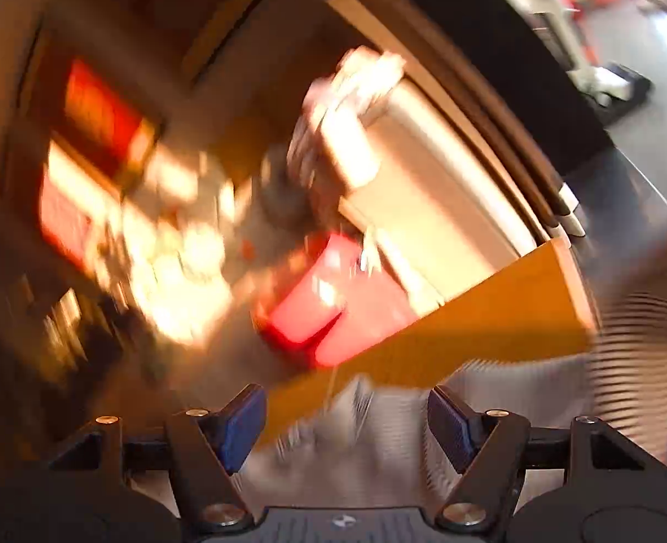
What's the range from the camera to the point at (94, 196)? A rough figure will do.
~2.1 metres
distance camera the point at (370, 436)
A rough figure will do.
~0.3 metres
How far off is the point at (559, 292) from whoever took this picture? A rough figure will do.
~0.3 metres
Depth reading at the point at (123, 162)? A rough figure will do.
~1.9 metres
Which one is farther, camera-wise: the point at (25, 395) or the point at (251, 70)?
the point at (25, 395)
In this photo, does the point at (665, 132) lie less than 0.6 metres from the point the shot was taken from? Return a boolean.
false
